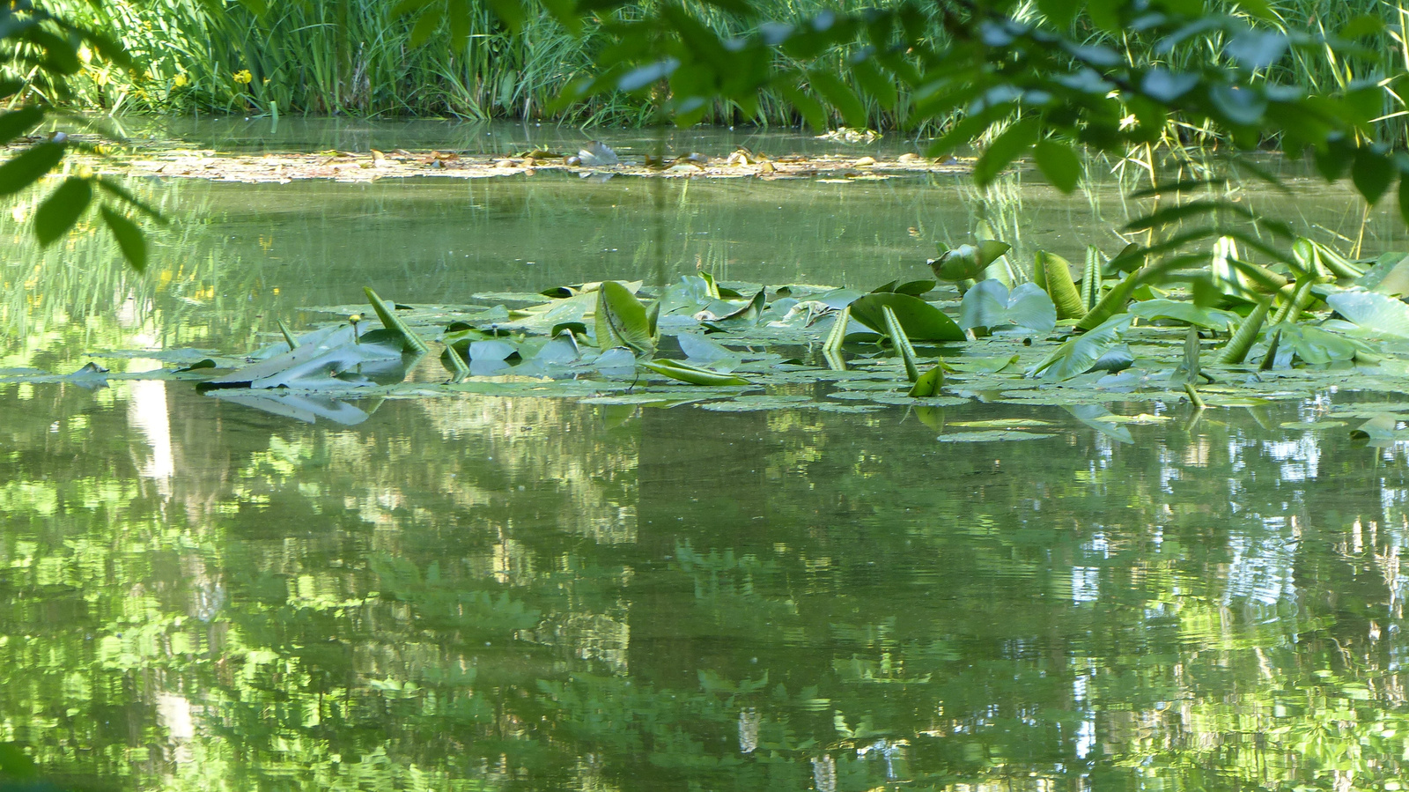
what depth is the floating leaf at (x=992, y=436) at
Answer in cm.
The depth is 491.3 cm.
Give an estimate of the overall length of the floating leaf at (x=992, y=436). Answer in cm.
I'd guess 27.0 cm.
